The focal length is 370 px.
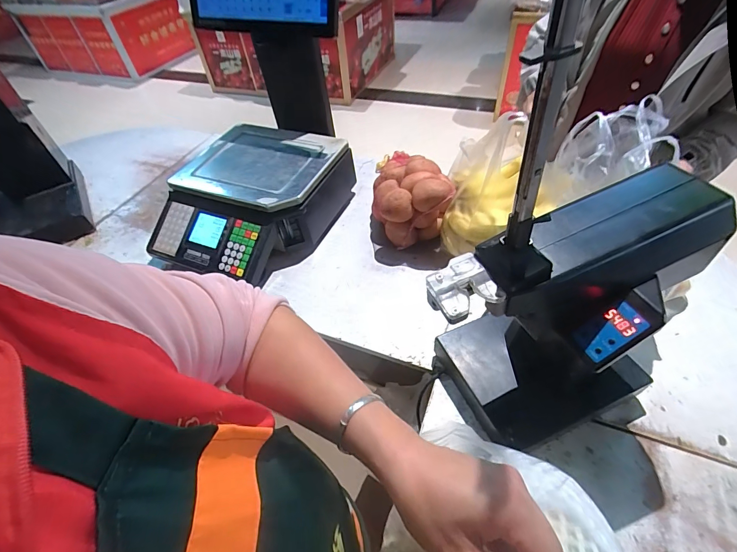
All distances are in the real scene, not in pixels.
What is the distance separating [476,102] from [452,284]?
221.7cm

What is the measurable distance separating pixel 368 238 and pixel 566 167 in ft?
1.424

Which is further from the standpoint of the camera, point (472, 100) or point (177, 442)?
point (472, 100)

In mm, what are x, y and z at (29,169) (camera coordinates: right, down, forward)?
(-907, -286, 972)

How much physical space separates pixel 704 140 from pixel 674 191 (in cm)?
56.7

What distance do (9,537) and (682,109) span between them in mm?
1035

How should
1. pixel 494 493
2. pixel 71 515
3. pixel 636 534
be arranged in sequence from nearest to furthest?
pixel 71 515
pixel 494 493
pixel 636 534

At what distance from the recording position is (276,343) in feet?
1.095

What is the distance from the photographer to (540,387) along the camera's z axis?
55.3 centimetres

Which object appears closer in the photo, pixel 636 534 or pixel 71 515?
pixel 71 515

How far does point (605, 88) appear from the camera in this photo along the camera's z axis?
2.526 ft

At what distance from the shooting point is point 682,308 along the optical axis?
68.4 cm

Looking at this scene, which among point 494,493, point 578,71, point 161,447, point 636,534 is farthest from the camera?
point 578,71

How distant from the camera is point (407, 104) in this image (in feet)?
7.688

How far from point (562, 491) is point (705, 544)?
351mm

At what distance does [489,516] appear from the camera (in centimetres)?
22.3

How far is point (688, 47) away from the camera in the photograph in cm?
66.4

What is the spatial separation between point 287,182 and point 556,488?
693 millimetres

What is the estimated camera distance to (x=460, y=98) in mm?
2221

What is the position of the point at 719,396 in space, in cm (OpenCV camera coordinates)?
(54.1, 18.5, 58.3)

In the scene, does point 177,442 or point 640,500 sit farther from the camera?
point 640,500

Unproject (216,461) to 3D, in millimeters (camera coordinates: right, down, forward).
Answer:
(-87, 106, 212)

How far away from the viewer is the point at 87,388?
0.164 meters
